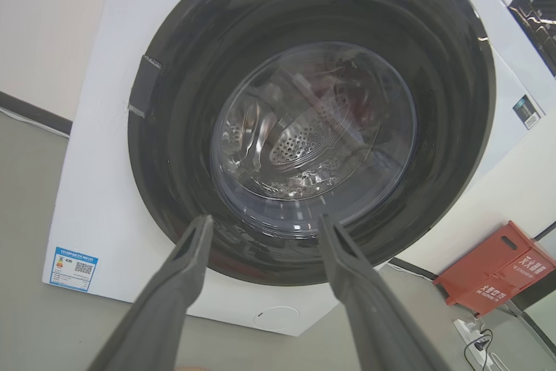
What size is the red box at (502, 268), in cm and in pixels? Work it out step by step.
Actual span ≈ 40.6 cm
Edges: (456, 303), (537, 243)
Span in pixels = √((537 − 456)² + (303 − 243)²) = 101 px
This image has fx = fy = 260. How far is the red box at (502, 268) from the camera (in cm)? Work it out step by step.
Distance from the camera = focal length × actual span ÷ span in pixels = 260 × 40.6 ÷ 101 = 104.5 cm
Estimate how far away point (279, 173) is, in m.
0.432
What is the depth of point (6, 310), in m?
0.420
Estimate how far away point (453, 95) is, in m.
0.323
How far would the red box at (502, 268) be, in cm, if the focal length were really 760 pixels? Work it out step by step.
Distance from the camera = focal length × actual span ÷ span in pixels = 760 × 40.6 ÷ 101 = 305.5 cm
